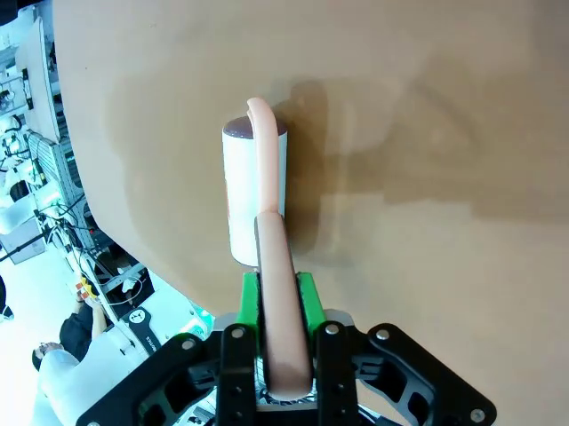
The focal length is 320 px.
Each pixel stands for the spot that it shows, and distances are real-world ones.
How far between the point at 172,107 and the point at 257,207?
0.154m

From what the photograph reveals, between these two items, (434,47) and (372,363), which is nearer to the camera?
(372,363)

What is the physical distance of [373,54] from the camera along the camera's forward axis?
156mm

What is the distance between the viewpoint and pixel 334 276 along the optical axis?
248 millimetres

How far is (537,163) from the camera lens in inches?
4.89

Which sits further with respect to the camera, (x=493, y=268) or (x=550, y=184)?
(x=493, y=268)

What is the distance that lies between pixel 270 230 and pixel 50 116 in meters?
1.501

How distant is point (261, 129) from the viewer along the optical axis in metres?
0.180

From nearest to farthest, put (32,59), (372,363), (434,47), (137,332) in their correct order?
1. (372,363)
2. (434,47)
3. (137,332)
4. (32,59)

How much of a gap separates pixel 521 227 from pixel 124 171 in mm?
456

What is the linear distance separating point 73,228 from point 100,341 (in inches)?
45.08

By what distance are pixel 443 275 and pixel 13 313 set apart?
291.2cm

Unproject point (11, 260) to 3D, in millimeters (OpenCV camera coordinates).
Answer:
(-2258, 343, 1947)

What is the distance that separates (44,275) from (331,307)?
9.193 feet

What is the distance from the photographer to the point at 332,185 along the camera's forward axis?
0.700 feet

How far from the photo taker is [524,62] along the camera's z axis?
10.8 centimetres

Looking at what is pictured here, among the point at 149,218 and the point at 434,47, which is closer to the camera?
the point at 434,47

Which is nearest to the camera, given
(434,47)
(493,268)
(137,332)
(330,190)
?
(434,47)

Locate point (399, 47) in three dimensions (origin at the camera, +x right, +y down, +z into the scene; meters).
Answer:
(0.060, -0.090, 0.145)

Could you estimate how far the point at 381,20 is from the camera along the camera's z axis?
14.4 centimetres

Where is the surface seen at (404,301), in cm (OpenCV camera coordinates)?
(8.5, 5.9, 21.4)

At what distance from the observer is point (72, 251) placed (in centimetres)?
157.6

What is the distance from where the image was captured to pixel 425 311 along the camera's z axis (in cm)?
20.6
